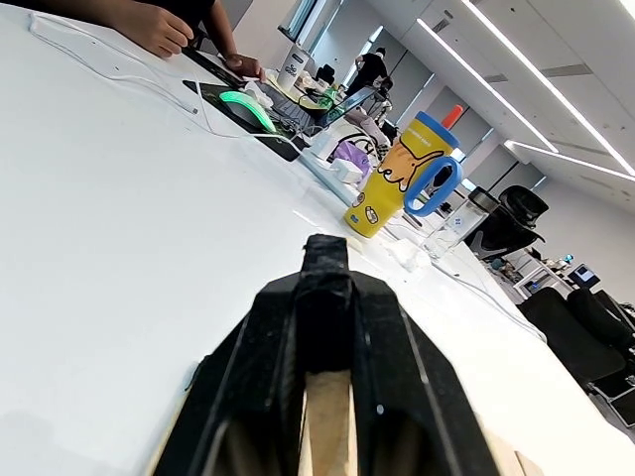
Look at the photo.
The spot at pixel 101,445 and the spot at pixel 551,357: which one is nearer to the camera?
The spot at pixel 101,445.
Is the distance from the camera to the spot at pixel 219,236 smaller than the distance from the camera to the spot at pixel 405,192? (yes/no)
Yes.
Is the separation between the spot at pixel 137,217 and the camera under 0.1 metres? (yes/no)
No.
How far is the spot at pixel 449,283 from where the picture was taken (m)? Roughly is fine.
0.65 metres.
